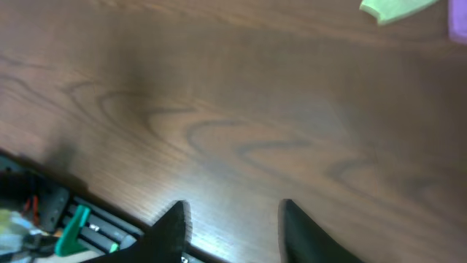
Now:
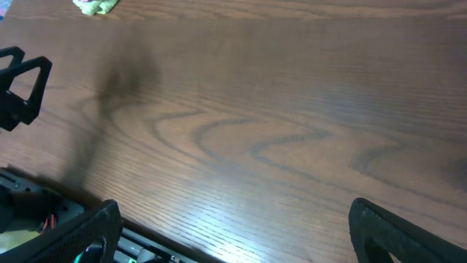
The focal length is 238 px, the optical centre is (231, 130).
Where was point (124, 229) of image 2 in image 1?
[108, 215]
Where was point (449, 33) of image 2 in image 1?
[418, 67]
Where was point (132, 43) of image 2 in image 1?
[129, 33]
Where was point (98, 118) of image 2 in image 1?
[89, 104]
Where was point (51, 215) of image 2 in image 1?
[34, 195]
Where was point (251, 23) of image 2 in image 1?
[249, 30]
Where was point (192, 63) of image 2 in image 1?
[188, 62]
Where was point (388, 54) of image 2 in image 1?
[368, 77]
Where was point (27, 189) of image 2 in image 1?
[7, 169]
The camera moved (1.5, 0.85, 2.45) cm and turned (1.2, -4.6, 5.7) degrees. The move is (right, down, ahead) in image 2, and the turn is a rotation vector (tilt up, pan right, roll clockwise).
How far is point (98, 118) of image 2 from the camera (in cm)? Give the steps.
Match in image 1: (89, 104)
Lens distortion: small
Without the rotation = (89, 104) rotated by (-1.2, 4.6, -5.7) degrees = (112, 123)
Parallax in x = 112 - 98 = 14 px
Pixels from centre = 112 - 231 = -119 px
Depth = (focal length × move right - pixels from centre × move ahead) / parallax = (238 × 1.5 - (-119) × 2.45) / 14 = (357 - (-291.55)) / 14 = 648.55 / 14 = 46.3 cm
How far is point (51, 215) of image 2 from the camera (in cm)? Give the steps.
Match in image 1: (34, 195)
Lens distortion: small
Without the rotation = (34, 195) rotated by (-1.2, 4.6, -5.7) degrees = (70, 214)
Parallax in x = 70 - 51 = 19 px
Pixels from centre = 70 - 231 = -161 px
Depth = (focal length × move right - pixels from centre × move ahead) / parallax = (238 × 1.5 - (-161) × 2.45) / 19 = (357 - (-394.45)) / 19 = 751.45 / 19 = 39.6 cm
